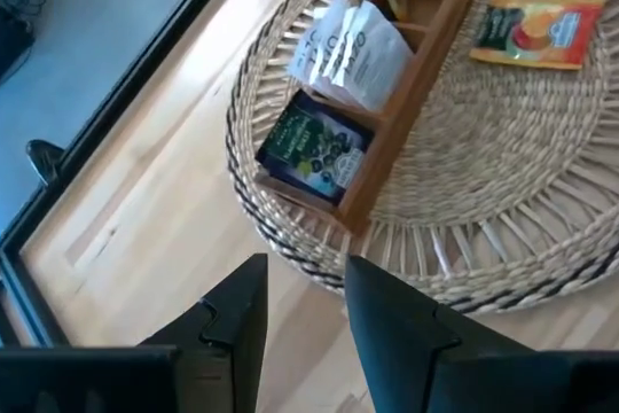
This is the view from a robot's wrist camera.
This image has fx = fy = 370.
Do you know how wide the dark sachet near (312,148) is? 2.8 inches.
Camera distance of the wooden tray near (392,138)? 11.3 inches.
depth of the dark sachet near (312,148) 11.2 inches.
